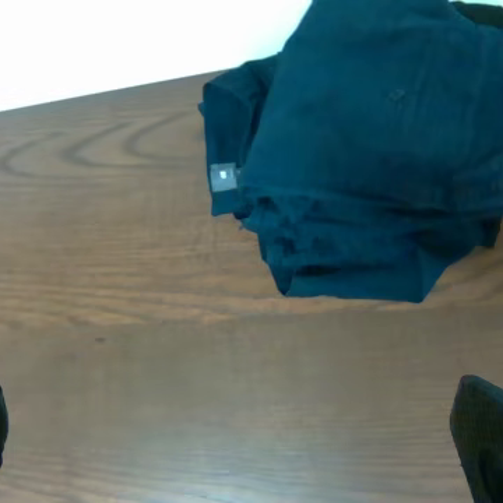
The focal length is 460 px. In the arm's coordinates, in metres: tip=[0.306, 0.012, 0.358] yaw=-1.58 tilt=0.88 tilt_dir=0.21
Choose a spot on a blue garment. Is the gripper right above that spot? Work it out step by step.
Blue garment: at (370, 126)
Going straight down, the gripper lands at: (329, 446)
Error right in the picture ≈ 0.069 m
Error up in the picture ≈ 0.280 m
Picture right, in the arm's axes = (cos(yaw), sin(yaw)) = (cos(-1.58), sin(-1.58)) = (-0.009, -1.000)
Picture up, in the arm's axes = (-sin(yaw), cos(yaw)) = (1.000, -0.009)
Move = error right × picture right + error up × picture up = 0.069 × (-0.009, -1.000) + 0.280 × (1.000, -0.009) = (0.279, -0.072) m
New position = tip + move = (0.306, 0.012) + (0.279, -0.072) = (0.585, -0.060) m
Length of the move = √(0.279² + (-0.072)²) = 0.288 m
Lined up (within 0.02 m)? 0.288 ≥ 0.02, so no
